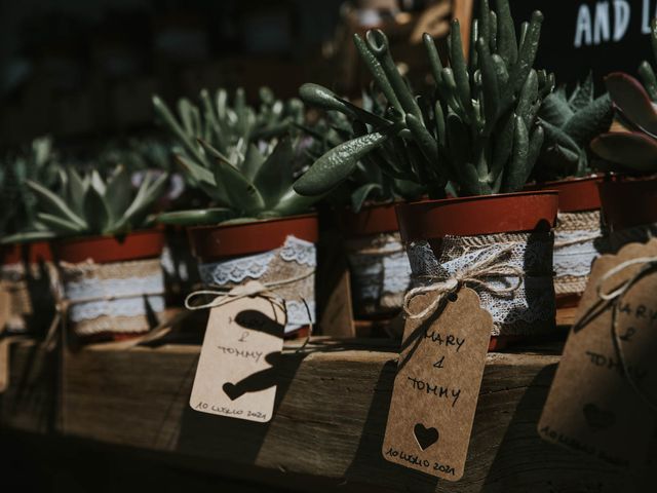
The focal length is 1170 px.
Question: Give me the difference in range between the potted succulent at pixel (245,196) and the brown paper tag at pixel (437,386), the first being farther.
Answer: ~10.7 cm

Question: How much distance separates the camera from the succulent plant at pixel (237,157)?
Answer: ~59.2 cm

Question: I'd like the distance from the camera to the red clay flower pot at pixel (478,222).
Answer: ~45.7 cm

Question: Compared to the twine string at pixel (252,292), how much farther from the lens is the surface at (112,195)?
Answer: ~11.1 cm

Question: Tell me the distance from the viewpoint to the surface at (641,371).
Answer: ~39.9 cm

Question: How far away does the surface at (497,157) sit from the point where this was shot?
Answer: ~46.7 cm

Question: Guess how far the surface at (285,386) is from the lens.
Answer: ~52.7 cm

Question: distance from the red clay flower pot at pixel (478,222) to the twine string at pixel (252,292)?
Answer: ~12.3 cm

